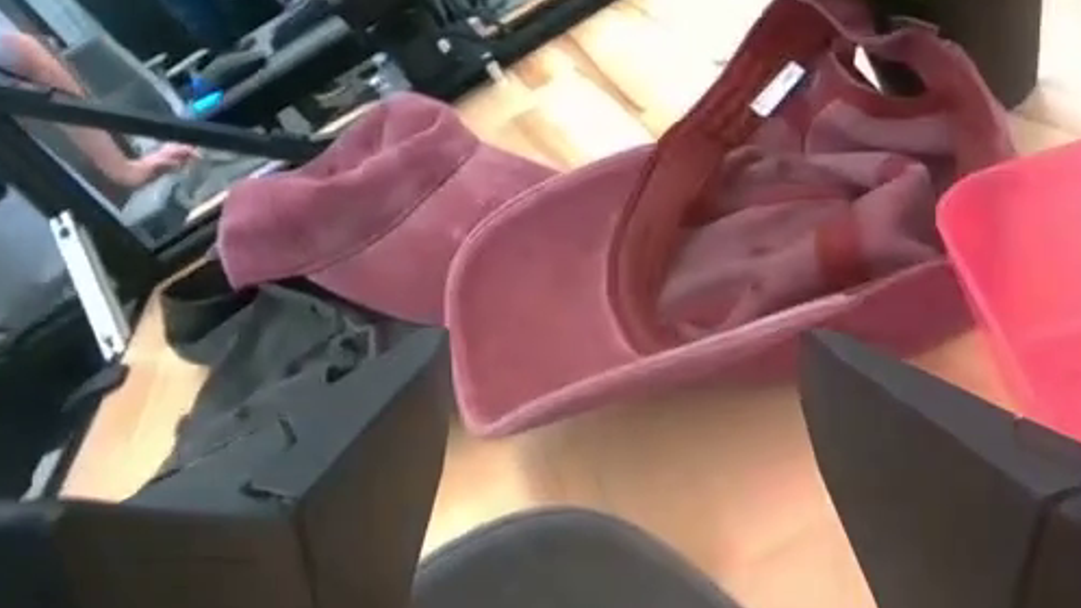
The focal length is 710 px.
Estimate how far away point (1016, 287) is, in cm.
21.0
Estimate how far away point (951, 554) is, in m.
0.072
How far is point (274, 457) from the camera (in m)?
0.064
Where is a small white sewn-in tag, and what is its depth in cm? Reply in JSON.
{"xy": [791, 74], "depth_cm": 36.2}
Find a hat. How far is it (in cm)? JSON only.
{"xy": [645, 279], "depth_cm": 33.0}
